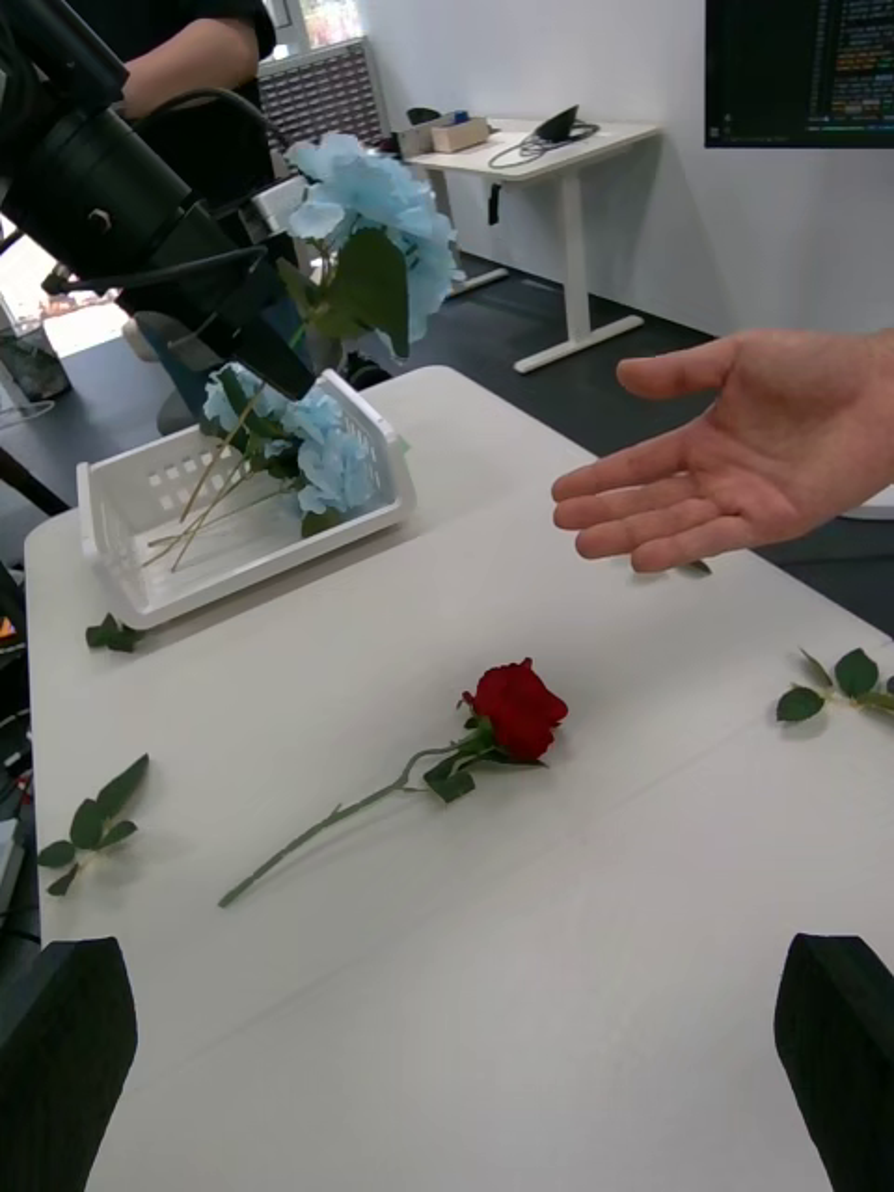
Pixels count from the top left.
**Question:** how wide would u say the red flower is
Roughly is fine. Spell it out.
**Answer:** fifty-four millimetres

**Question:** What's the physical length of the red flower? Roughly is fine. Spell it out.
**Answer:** seventy-nine millimetres

